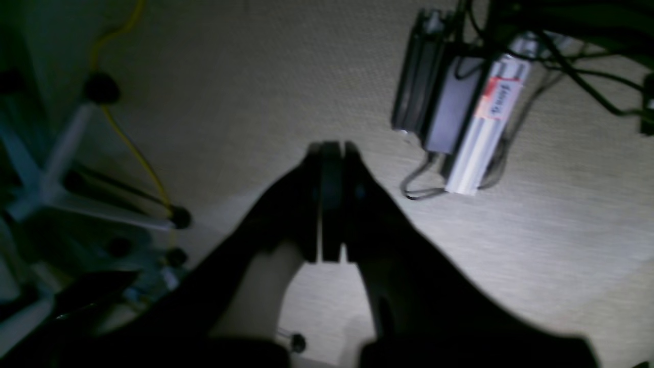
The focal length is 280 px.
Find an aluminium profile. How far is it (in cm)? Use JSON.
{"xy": [483, 128], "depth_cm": 57.6}
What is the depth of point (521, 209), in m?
0.712
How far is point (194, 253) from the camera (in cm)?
111.5
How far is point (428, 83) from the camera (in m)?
0.565
